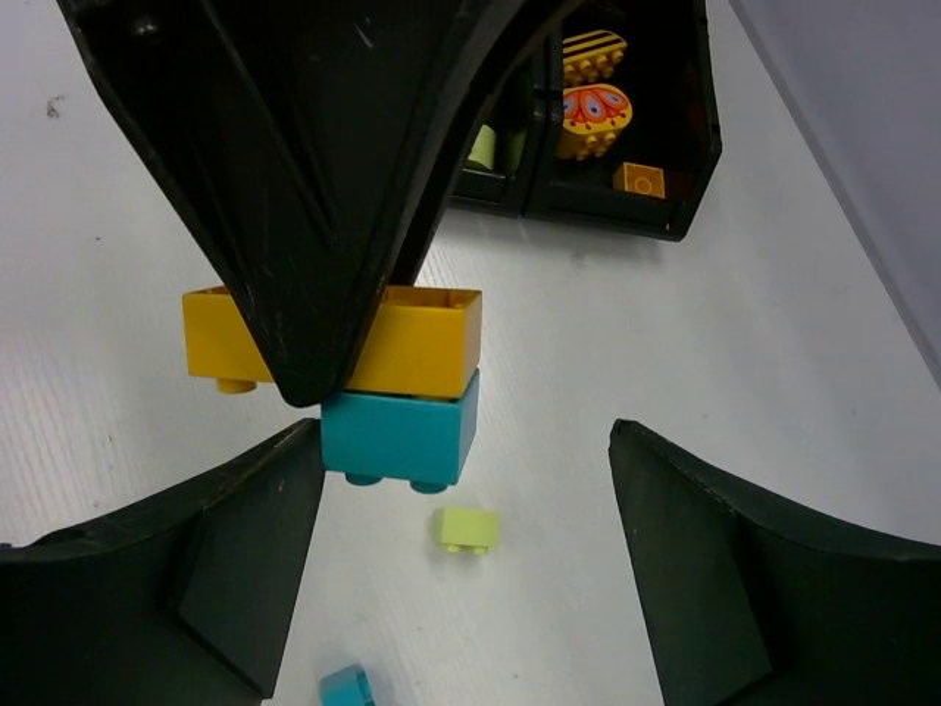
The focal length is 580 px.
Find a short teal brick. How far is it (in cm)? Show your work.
Pixel: (377, 437)
Endpoints: (398, 397), (412, 486)
Span in pixels = √((412 − 398)² + (486 − 397)²) = 90 px
True span ≈ 2.1 cm
Distance from the camera = focal length × true span ÷ span in pixels = 580 × 2.1 ÷ 90 = 13.5 cm
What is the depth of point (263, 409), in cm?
33.9
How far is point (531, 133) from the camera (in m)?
0.350
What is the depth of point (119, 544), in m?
0.069
